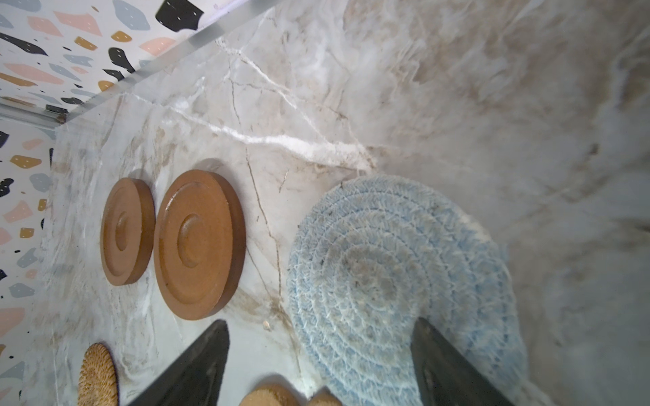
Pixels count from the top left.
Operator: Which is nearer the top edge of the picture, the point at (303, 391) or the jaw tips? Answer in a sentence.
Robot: The jaw tips are nearer the top of the picture than the point at (303, 391).
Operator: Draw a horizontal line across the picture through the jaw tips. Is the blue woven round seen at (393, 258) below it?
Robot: No.
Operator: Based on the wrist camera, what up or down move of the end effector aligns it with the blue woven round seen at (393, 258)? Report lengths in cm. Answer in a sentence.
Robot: Shift 2.0 cm up to line up.
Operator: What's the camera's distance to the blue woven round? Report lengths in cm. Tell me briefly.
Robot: Depth: 10.3 cm.
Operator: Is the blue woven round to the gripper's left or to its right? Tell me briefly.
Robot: Hmm, right.
